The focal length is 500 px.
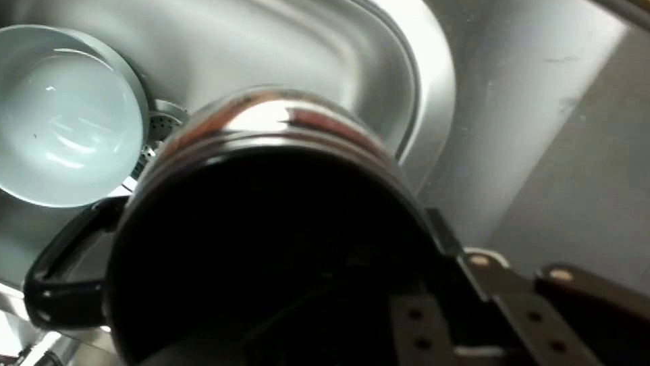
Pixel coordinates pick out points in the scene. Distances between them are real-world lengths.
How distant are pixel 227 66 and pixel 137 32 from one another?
94mm

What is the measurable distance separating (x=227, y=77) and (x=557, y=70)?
1.004 ft

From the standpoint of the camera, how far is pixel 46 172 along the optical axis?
1.723 ft

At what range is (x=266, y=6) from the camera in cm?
48.5

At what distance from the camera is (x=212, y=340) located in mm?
94

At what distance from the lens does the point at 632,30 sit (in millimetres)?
361

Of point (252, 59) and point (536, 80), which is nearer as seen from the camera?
point (536, 80)

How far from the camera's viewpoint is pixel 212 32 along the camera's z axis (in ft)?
1.622

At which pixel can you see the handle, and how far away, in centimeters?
(65, 300), 14.1 centimeters

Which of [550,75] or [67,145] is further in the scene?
[67,145]

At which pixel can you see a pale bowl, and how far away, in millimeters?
[49,116], 519 millimeters

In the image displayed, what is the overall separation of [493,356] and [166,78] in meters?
0.480

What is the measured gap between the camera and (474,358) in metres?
0.096

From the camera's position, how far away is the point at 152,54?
0.501m

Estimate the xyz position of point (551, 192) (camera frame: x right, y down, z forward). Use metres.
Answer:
(0.181, 0.007, 0.402)

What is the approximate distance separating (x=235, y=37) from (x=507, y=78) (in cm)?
26.6

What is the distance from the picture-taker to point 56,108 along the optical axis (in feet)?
1.694

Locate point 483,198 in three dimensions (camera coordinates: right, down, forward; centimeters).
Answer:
(12.8, 1.2, 40.5)
